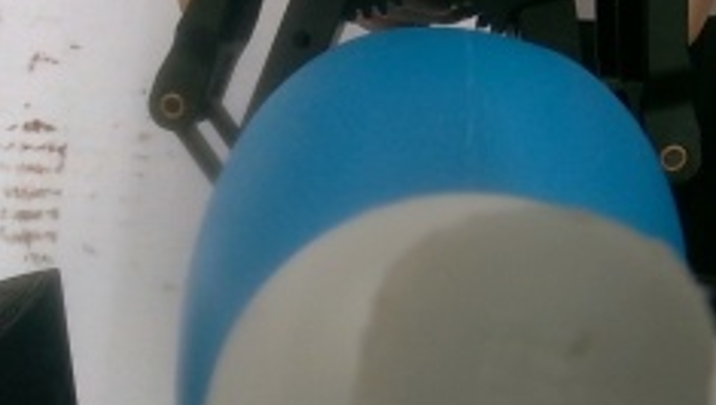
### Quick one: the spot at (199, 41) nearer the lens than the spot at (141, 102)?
yes

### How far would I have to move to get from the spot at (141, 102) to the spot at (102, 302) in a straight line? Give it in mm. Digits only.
103

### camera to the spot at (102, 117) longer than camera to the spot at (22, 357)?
yes

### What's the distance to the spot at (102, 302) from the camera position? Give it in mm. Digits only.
320

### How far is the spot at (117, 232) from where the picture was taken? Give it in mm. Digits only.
322

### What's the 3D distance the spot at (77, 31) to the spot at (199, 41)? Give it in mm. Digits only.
251

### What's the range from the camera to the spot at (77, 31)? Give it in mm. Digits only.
326

